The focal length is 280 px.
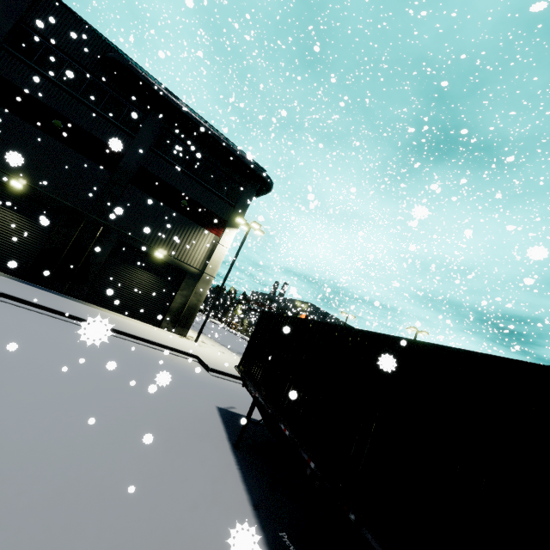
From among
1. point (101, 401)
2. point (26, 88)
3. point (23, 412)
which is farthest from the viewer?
point (26, 88)

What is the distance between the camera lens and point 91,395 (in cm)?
644

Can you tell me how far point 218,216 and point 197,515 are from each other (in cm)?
1931

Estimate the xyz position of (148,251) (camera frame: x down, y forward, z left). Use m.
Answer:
(-1.61, 18.78, 8.66)

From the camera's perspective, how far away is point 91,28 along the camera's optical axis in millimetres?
16406

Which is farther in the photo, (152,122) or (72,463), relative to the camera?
(152,122)

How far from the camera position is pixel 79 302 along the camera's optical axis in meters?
16.0

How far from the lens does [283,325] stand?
7820mm

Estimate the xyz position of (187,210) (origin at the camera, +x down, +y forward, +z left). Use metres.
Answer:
(-4.67, 20.08, 6.37)

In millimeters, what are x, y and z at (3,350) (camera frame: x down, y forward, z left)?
(1864, 6816, 6721)

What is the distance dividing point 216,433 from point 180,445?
151cm

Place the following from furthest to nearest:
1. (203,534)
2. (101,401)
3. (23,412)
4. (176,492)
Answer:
(101,401)
(23,412)
(176,492)
(203,534)

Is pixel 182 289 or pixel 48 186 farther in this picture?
pixel 182 289

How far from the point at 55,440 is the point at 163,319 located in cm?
1569

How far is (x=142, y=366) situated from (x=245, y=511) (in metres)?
7.04

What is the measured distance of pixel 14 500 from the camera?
127 inches

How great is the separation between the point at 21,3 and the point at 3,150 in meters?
7.86

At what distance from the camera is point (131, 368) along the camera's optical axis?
9.52 m

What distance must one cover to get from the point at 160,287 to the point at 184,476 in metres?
16.3

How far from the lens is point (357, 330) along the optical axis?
4.75 metres

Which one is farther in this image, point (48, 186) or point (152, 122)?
point (152, 122)

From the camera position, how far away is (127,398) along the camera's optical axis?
7.11 meters

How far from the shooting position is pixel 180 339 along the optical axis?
18312mm
